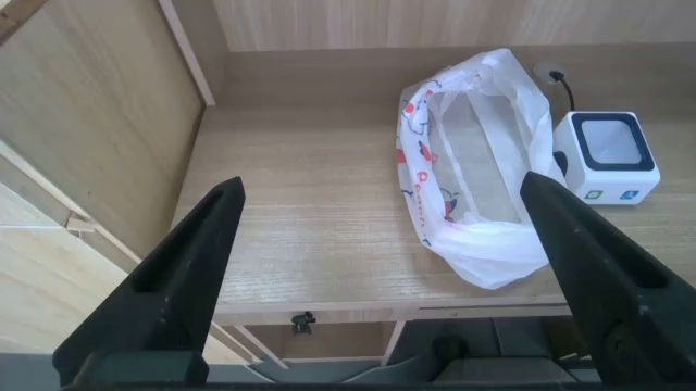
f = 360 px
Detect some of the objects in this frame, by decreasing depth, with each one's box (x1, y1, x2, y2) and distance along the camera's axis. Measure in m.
1. wooden drawer: [224, 321, 405, 368], 0.965 m
2. white plastic bag: [397, 49, 566, 289], 0.545 m
3. white cube device: [554, 112, 660, 205], 0.451 m

